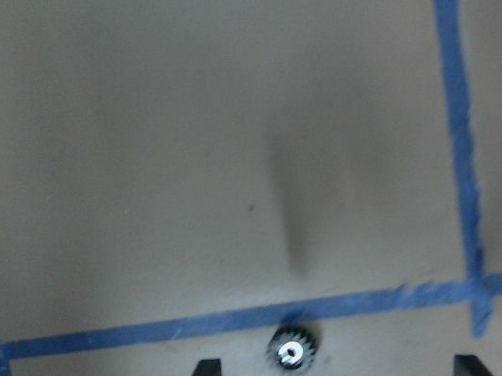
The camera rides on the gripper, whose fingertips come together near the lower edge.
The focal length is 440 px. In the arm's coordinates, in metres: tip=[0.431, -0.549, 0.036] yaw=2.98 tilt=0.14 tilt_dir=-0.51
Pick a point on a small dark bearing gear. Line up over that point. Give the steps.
Small dark bearing gear: at (291, 348)
Going straight down, the gripper lands at: (341, 333)
Error right in the picture ≈ -0.024 m
Error up in the picture ≈ -0.008 m
Picture right, in the arm's axes = (cos(yaw), sin(yaw)) = (cos(2.98), sin(2.98)) = (-0.987, 0.161)
Picture up, in the arm's axes = (-sin(yaw), cos(yaw)) = (-0.161, -0.987)
Move = error right × picture right + error up × picture up = -0.024 × (-0.987, 0.161) + (-0.008) × (-0.161, -0.987) = (0.025, 0.004) m
Goal = tip + move = (0.431, -0.549) + (0.025, 0.004) = (0.456, -0.545) m
Distance to move = √(0.025² + 0.004²) = 0.025 m
Lined up before the move (within 0.02 m)? 0.025 ≥ 0.02, so no
